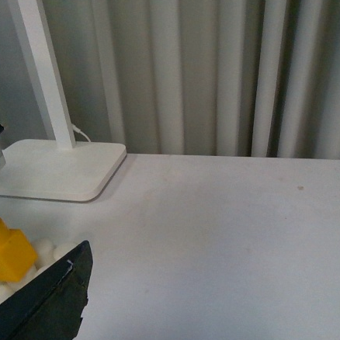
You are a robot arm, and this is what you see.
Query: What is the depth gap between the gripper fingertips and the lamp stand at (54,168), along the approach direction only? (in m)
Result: Along the tool axis, the lamp stand at (54,168) sits beyond the tool tip by 0.335 metres.
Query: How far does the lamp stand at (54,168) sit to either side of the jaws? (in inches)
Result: The lateral shift required before the jaws line up with the lamp stand at (54,168) is 8.2 inches to the left.
